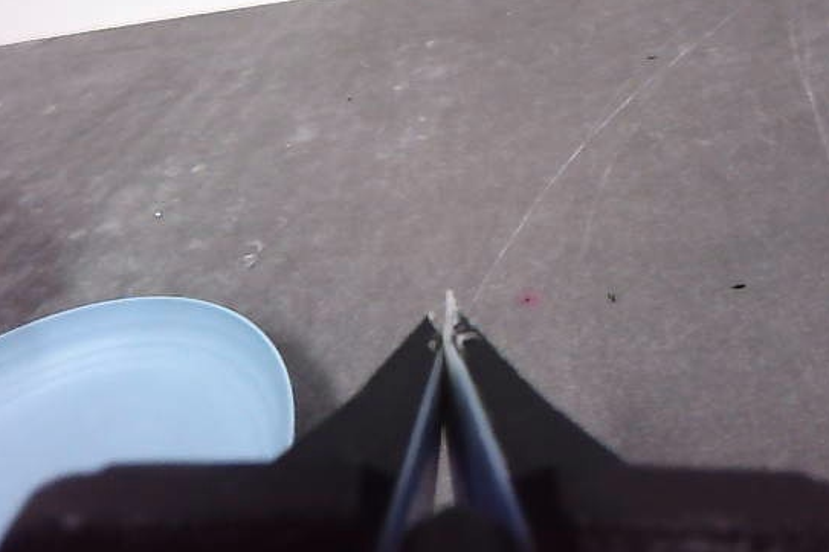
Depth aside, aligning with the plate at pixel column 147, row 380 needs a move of 131 mm left and 112 mm down.
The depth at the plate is 304 mm.
